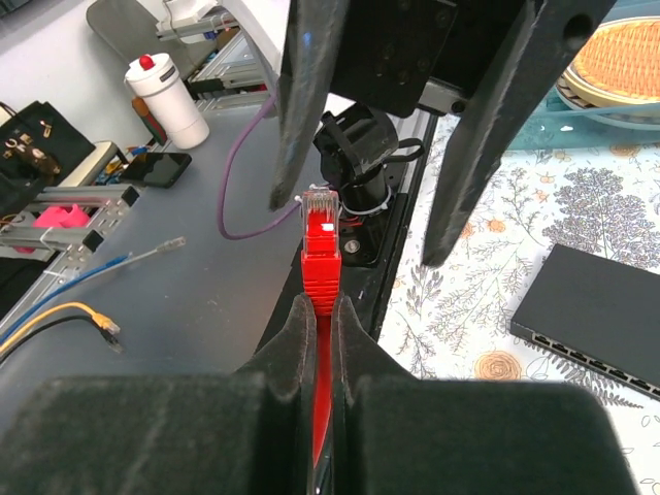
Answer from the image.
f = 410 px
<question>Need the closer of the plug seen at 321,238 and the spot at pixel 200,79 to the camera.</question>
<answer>the plug seen at 321,238</answer>
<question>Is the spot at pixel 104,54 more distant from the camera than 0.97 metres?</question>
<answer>yes</answer>
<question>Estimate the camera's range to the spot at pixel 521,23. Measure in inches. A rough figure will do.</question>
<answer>5 inches</answer>
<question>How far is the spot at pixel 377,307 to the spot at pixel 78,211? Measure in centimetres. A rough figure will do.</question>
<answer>63 centimetres</answer>
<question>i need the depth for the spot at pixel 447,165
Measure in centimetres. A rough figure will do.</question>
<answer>15 centimetres</answer>
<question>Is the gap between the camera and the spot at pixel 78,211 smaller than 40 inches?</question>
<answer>yes</answer>
